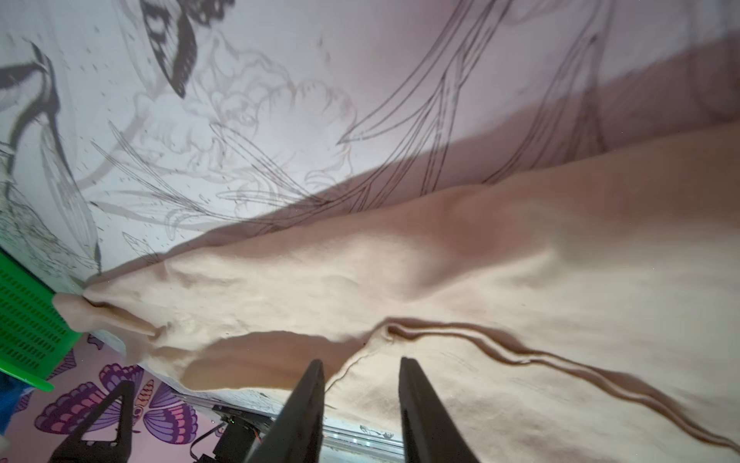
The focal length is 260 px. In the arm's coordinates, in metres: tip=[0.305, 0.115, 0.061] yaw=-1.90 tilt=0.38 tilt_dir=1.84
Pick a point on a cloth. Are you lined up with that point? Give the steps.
Cloth: pixel (545, 351)
Going straight down, the gripper lands at: (389, 298)
Error right in the image ~ 0.076 m
Error up in the image ~ -0.023 m
Image right, in the arm's axes = (cos(yaw), sin(yaw)) = (cos(-1.90), sin(-1.90)) = (-0.323, -0.946)
Image up, in the arm's axes = (-sin(yaw), cos(yaw)) = (0.946, -0.323)
Move = error right * image right + error up * image up = 0.076 * (-0.323, -0.946) + (-0.023) * (0.946, -0.323) = (-0.046, -0.064) m
Goal = tip + move = (0.305, 0.115) + (-0.046, -0.064) = (0.259, 0.051) m
Distance to move = sqrt((-0.046)**2 + (-0.064)**2) = 0.079 m
Lined up (within 0.02 m)? 0.079 >= 0.02, so no
